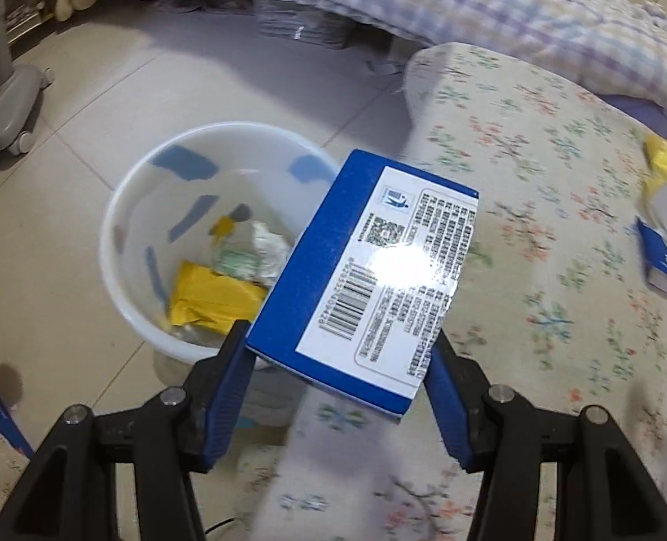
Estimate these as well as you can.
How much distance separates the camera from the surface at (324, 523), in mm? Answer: around 144 mm
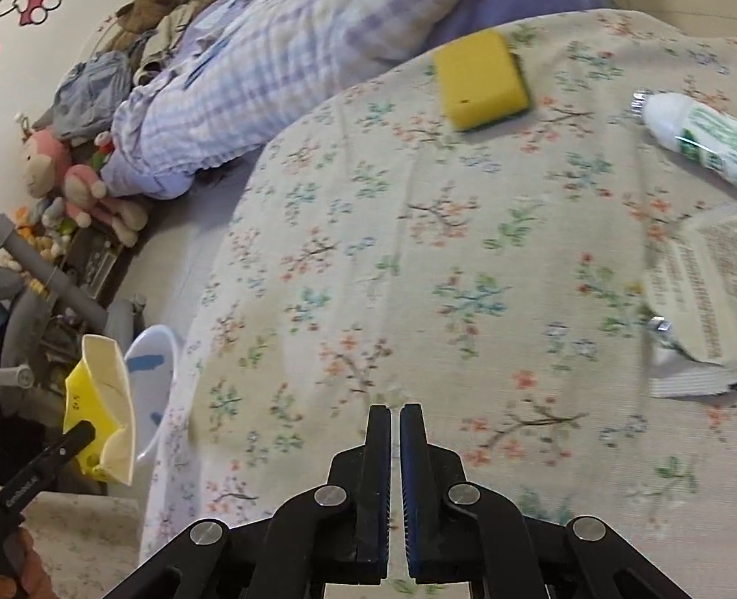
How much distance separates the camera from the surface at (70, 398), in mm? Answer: around 261 mm
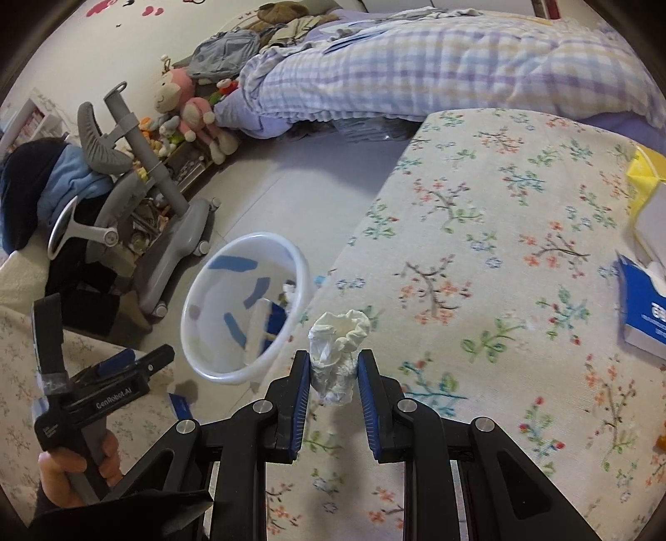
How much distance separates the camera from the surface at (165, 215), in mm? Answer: around 1293 mm
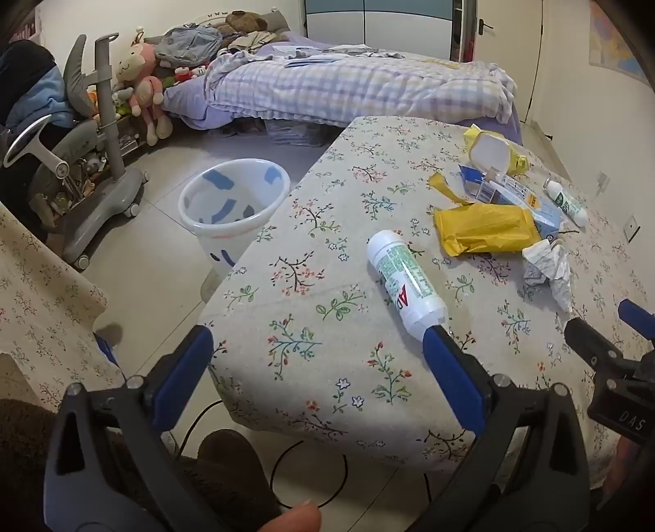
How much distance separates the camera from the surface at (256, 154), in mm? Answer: around 1078 mm
